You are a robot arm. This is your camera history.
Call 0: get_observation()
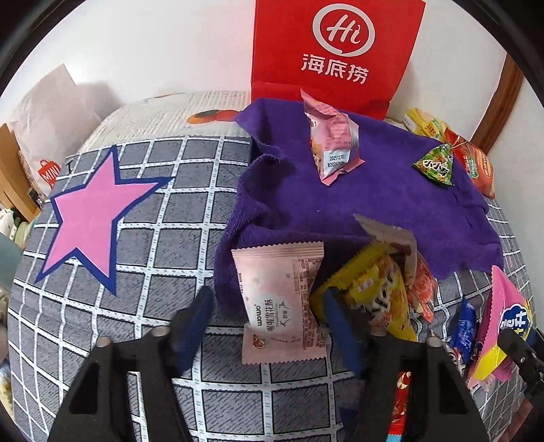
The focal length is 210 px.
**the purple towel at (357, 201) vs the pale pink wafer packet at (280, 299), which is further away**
The purple towel.

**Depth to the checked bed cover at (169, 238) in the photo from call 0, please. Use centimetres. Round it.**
15 centimetres.

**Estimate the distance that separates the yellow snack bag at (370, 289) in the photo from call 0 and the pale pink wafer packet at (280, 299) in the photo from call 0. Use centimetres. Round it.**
5 centimetres.

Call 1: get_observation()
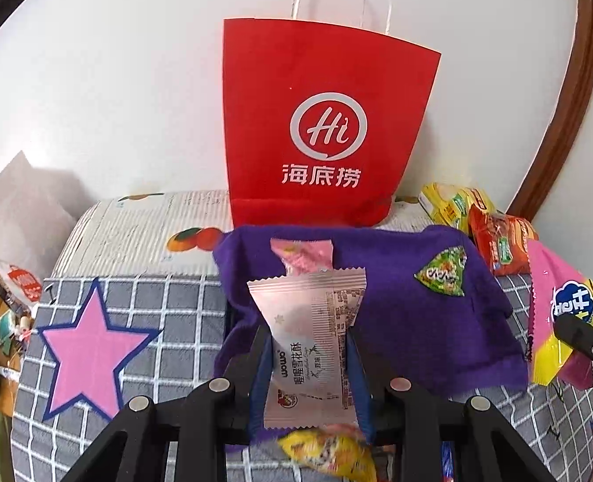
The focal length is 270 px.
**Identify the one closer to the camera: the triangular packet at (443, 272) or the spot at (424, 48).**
The spot at (424, 48).

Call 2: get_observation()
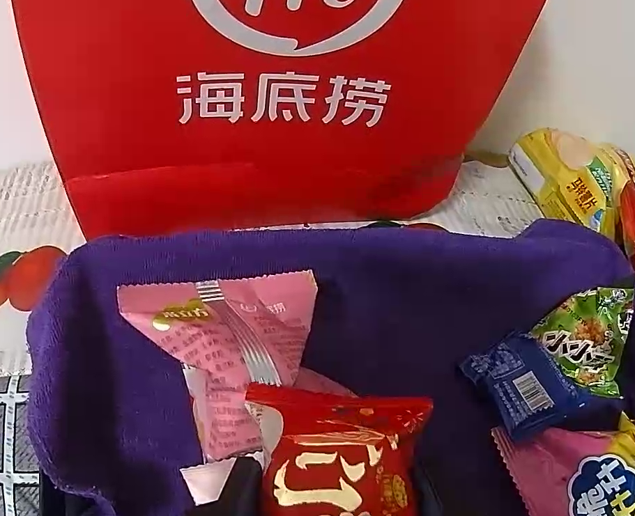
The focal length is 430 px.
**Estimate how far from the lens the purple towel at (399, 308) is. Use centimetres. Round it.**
22 centimetres.

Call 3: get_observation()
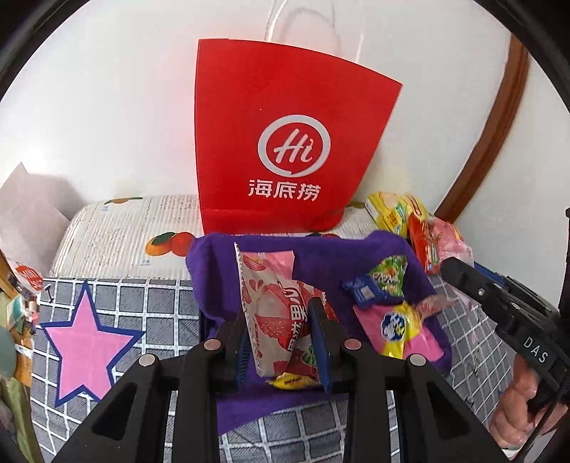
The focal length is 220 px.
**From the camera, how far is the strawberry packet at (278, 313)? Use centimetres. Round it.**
10 centimetres.

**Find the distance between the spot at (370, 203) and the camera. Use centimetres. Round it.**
43 centimetres.

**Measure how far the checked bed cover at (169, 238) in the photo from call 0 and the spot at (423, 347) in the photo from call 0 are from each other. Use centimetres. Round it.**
18 centimetres.

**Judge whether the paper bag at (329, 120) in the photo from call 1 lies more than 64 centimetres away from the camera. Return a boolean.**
False

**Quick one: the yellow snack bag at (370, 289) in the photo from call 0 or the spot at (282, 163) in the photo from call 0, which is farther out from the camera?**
The spot at (282, 163) in the photo from call 0.

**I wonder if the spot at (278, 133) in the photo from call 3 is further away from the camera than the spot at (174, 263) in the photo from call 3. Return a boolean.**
False

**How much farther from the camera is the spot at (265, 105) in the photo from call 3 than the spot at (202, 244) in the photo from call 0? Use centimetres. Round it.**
3 centimetres.

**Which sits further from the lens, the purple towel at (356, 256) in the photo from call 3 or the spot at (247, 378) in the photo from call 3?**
The purple towel at (356, 256) in the photo from call 3.

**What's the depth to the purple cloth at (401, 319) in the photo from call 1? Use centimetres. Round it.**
29 centimetres.

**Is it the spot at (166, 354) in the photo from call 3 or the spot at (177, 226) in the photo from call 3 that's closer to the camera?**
The spot at (166, 354) in the photo from call 3.

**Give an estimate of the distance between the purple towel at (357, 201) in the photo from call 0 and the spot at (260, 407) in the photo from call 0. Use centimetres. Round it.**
19 centimetres.

